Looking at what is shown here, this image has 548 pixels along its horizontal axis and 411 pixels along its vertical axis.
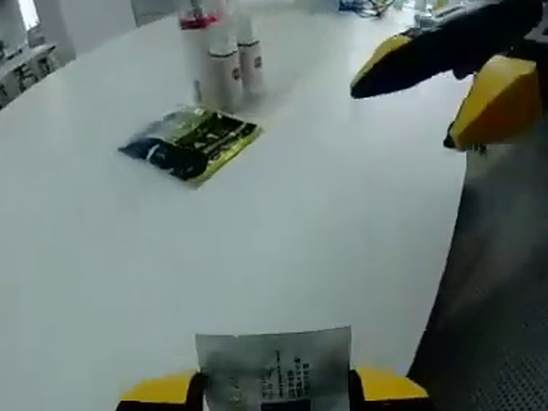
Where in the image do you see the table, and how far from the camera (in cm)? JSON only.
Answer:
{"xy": [111, 258], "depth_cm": 24.2}

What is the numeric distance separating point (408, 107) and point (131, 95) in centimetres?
45.3

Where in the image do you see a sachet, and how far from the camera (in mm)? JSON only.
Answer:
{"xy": [274, 385], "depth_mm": 101}

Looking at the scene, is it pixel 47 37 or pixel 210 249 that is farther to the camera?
pixel 47 37

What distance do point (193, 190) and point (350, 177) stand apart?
0.154 metres

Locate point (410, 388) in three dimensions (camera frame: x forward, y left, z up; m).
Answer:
(0.082, -0.046, -0.060)

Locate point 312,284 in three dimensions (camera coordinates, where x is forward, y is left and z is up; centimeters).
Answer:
(21.6, -2.8, -5.7)

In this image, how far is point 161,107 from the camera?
1.413 ft

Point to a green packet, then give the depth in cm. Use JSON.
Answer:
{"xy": [191, 143], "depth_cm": 34.3}

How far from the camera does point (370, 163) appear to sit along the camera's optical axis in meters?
0.306

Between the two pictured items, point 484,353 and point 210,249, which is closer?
point 484,353

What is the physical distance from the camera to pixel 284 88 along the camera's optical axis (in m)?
0.439

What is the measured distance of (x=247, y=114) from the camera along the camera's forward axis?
387 mm

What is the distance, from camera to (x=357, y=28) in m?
0.723

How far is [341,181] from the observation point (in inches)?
11.41

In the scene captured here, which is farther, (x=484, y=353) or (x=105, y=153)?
(x=105, y=153)

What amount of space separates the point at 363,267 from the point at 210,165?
185mm

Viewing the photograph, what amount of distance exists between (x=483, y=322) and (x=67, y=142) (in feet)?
1.837

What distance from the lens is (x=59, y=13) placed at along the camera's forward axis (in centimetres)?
177.6

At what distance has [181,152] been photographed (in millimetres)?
334
